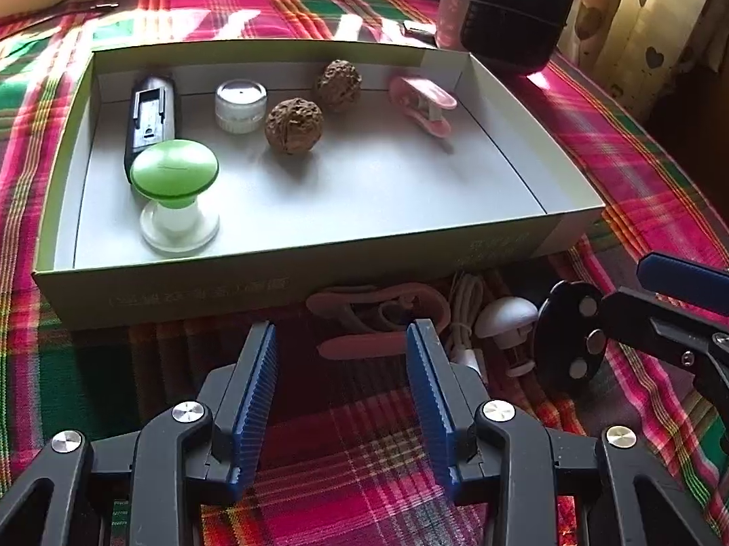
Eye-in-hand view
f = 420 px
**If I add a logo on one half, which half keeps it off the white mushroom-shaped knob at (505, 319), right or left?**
Left.

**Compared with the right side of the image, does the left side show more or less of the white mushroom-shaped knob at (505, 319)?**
Less.

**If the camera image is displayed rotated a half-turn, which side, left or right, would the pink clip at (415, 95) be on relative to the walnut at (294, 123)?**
Left.

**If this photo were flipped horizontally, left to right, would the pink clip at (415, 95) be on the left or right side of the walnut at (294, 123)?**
Left.

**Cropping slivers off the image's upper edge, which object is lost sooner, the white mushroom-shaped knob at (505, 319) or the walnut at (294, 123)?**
The walnut.

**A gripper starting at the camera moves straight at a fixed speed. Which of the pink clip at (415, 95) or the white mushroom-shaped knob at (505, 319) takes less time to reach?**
The white mushroom-shaped knob.

